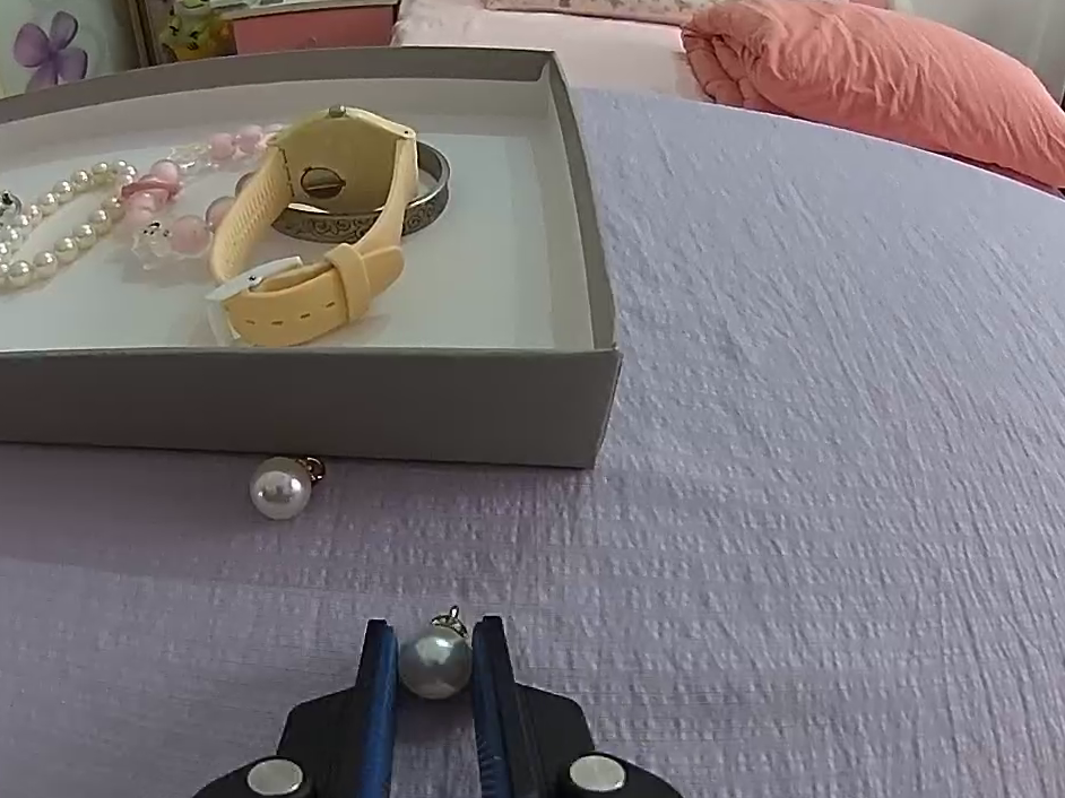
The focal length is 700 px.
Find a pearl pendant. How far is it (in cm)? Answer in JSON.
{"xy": [434, 664], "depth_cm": 11.9}
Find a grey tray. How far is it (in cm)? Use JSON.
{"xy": [166, 413], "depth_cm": 14.8}
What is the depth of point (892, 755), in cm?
10.9
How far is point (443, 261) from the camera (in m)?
0.206
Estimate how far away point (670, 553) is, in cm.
14.2
